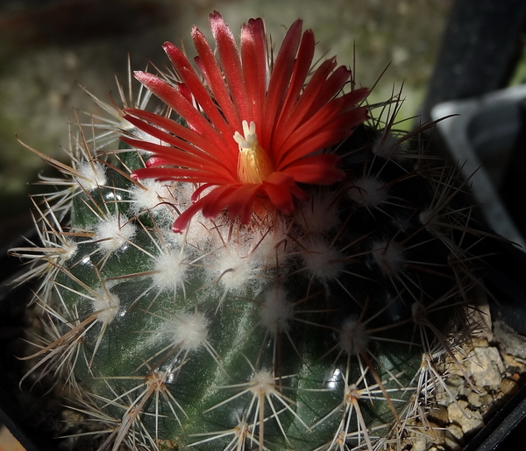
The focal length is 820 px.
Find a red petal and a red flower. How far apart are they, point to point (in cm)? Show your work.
Red petal: at (280, 81), depth ≈ 11.8 cm
Red flower: at (247, 122), depth ≈ 12.1 cm
Difference across the image ≈ 0.7 cm
Depth difference = 12.1 - 11.8 = 0.3 cm
Straight-line distance = √(difference across the image² + depth difference²) = √(0.7² + 0.3²) = 0.8 cm
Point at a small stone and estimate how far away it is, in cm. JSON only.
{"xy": [486, 367], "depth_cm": 14.2}
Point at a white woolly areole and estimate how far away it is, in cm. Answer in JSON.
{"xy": [276, 311], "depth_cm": 11.1}
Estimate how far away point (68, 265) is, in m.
0.127
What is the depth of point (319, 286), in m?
0.113
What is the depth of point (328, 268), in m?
0.113
